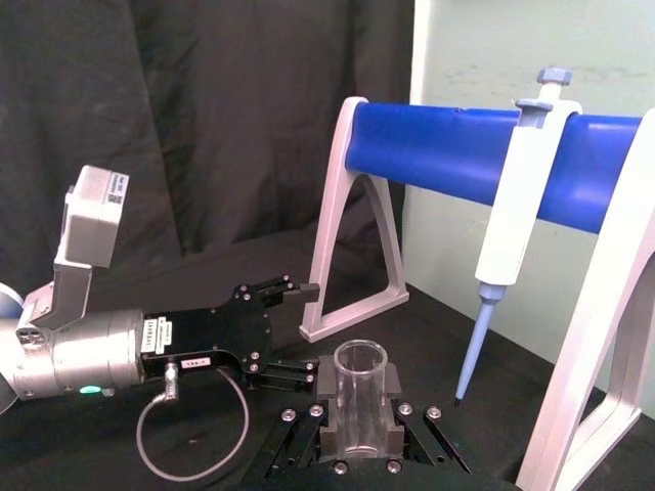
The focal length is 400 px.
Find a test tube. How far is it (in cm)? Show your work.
Position in the image: (360, 360)
Edges: (337, 398), (384, 398)
Size in the image = 384 - 337 = 47 px
Physical size ≈ 1.6 cm
Distance from the camera = focal length * physical size / size in the image = 400 * 1.6 / 47 = 13.6 cm
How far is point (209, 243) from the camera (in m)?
0.77
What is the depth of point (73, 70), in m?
0.56
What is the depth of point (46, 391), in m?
0.28
